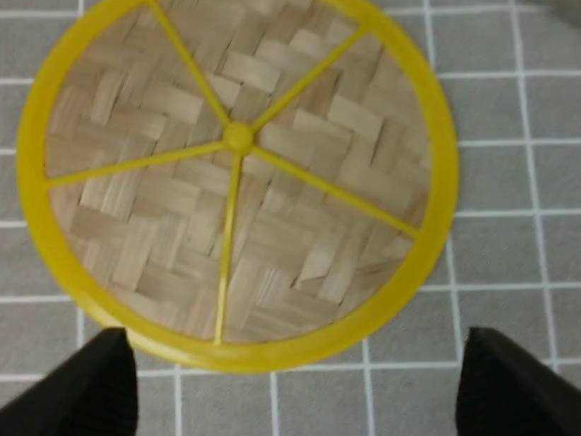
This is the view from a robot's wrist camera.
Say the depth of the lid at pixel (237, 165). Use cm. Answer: 30.0
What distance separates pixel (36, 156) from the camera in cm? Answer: 30.1
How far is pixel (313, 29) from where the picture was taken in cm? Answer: 31.8
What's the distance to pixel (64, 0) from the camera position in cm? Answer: 33.6
